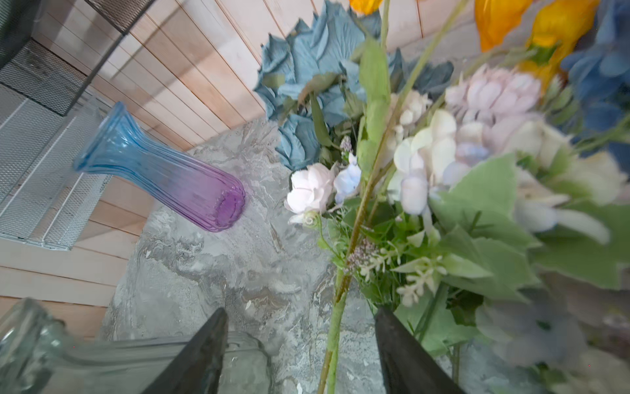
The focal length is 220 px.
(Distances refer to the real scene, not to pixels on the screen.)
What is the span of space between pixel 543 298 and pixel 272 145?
0.408 meters

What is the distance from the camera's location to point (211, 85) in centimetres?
52.3

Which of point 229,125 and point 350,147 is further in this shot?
point 229,125

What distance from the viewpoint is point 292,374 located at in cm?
23.6

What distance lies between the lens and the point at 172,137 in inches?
28.12

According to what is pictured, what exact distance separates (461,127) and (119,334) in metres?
0.654

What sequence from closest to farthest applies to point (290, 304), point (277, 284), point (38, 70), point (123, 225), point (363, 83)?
point (363, 83)
point (290, 304)
point (277, 284)
point (38, 70)
point (123, 225)

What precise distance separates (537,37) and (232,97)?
52.4cm

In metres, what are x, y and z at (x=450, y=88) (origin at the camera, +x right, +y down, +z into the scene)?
(0.085, -0.055, 0.123)

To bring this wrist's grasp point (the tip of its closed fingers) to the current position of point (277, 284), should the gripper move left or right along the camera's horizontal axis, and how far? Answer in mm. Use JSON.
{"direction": "left", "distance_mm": 29}

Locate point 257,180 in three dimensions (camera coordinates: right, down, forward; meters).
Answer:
(-0.081, -0.024, 0.424)

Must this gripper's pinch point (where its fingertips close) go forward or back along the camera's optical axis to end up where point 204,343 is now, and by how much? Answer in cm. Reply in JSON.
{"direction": "back", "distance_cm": 2.4}

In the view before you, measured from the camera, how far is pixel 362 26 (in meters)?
0.170

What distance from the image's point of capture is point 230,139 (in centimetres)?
55.6

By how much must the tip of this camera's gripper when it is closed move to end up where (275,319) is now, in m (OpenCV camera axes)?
(-0.029, 0.098, 0.181)

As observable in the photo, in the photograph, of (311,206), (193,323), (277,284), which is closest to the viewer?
(311,206)

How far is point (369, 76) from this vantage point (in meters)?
0.118

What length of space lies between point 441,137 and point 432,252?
52 mm

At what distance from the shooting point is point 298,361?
23.9 centimetres

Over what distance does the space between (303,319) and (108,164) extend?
0.294 meters

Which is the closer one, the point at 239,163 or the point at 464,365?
the point at 464,365

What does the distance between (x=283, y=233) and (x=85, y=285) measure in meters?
0.606

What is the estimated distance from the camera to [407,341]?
72 mm

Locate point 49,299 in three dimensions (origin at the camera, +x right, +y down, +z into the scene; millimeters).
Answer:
(-590, 236, 516)

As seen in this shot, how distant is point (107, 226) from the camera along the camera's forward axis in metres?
0.624

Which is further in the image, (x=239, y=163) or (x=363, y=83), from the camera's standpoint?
(x=239, y=163)

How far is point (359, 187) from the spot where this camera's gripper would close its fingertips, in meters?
0.081
